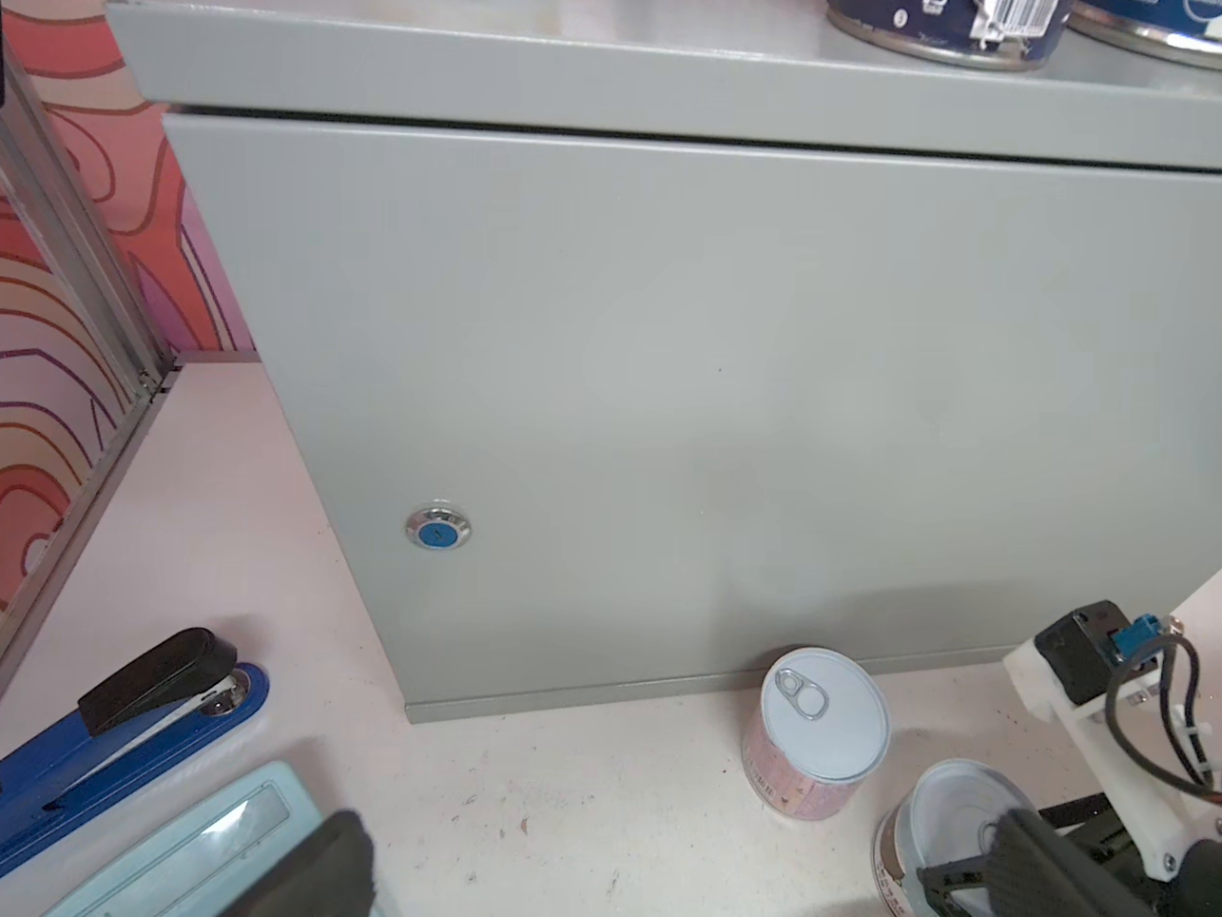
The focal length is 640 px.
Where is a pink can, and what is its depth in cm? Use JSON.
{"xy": [816, 740], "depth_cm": 35.4}
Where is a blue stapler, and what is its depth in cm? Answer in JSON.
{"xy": [182, 696], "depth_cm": 34.9}
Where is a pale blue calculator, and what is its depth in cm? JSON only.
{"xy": [163, 890], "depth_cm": 29.9}
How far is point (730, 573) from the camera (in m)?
0.34
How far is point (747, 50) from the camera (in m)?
0.17
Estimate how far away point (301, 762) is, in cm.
37.3
